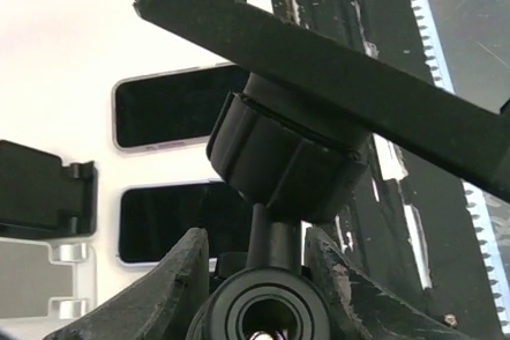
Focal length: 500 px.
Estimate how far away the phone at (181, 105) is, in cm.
50.7
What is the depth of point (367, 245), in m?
0.430
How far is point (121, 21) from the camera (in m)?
0.525
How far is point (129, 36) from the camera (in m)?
0.519
